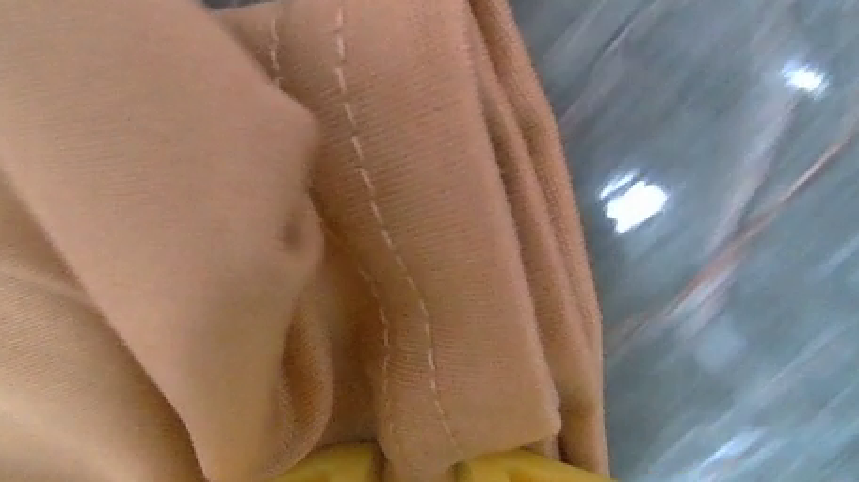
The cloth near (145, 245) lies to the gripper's left.
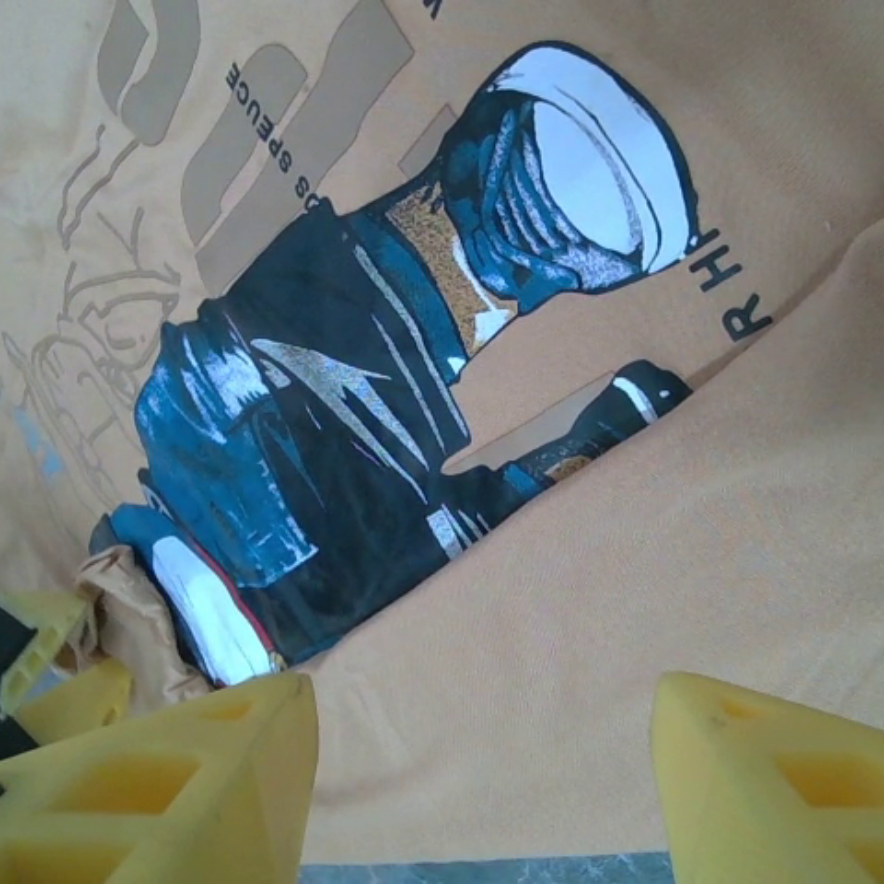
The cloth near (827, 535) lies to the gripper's right.
